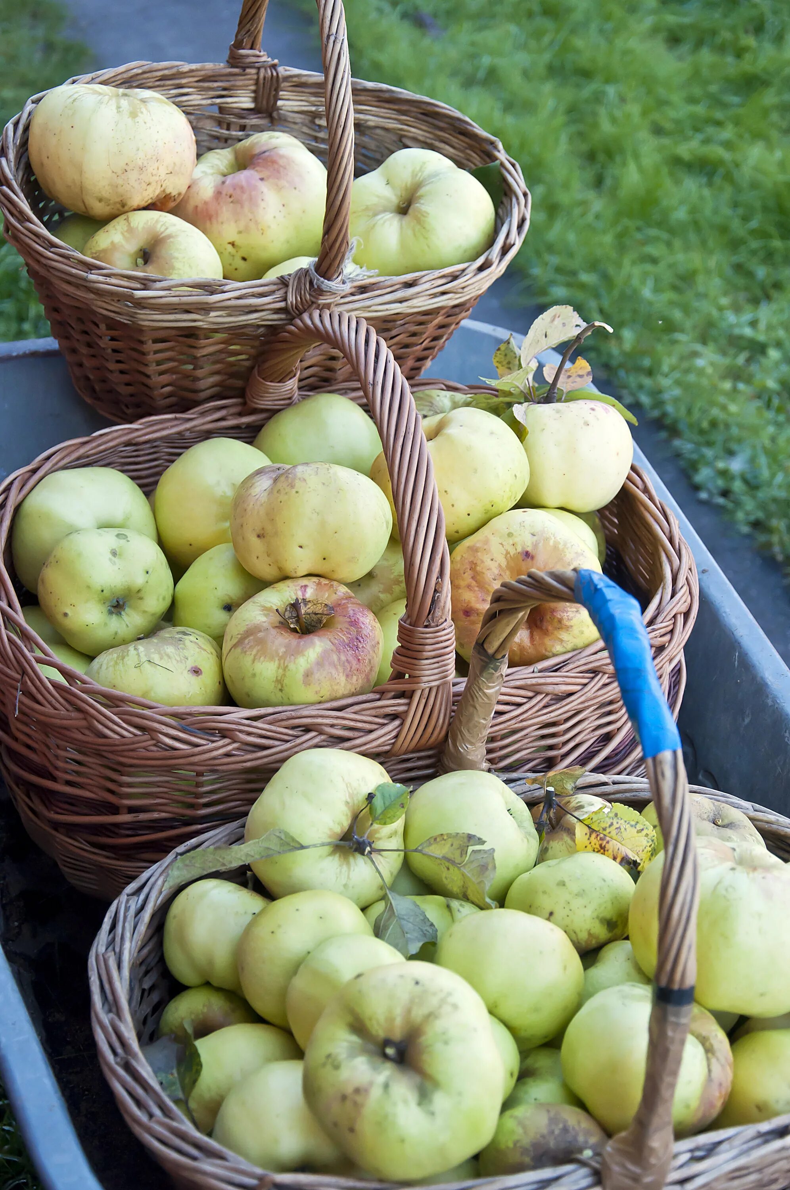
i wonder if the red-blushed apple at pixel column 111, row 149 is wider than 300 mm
no

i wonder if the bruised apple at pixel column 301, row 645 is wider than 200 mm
no

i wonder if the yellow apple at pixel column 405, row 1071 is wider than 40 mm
yes

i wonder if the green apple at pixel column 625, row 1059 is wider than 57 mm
yes

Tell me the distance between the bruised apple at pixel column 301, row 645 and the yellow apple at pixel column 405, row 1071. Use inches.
10.6

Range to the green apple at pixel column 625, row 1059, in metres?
0.676

